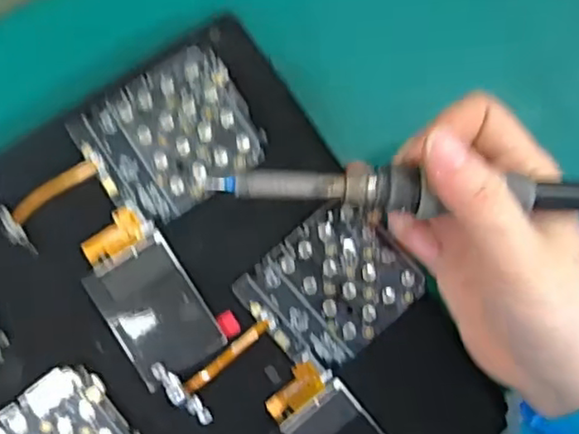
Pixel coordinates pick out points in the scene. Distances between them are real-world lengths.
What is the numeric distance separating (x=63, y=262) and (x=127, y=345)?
50 mm

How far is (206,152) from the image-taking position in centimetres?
30.9

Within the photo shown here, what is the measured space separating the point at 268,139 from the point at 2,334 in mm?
155

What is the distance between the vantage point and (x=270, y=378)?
12.05 inches

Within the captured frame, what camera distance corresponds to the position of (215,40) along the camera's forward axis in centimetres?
31.3

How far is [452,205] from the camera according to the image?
0.234 metres

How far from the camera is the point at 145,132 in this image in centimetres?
30.7

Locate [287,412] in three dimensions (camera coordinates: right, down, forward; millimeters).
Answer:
(-1, 93, 305)

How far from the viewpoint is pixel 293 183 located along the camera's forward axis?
251mm

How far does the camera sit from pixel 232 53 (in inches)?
12.49

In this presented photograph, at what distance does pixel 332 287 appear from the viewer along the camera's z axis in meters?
0.308

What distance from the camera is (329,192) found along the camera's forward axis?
0.248 m

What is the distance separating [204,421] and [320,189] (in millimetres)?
132

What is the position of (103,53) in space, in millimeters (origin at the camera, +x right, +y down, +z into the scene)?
(-101, -88, 348)

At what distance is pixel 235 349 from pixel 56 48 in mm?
184

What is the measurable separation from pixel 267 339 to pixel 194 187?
0.264 ft

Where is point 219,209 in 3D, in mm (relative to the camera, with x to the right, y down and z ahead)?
(-34, -4, 308)
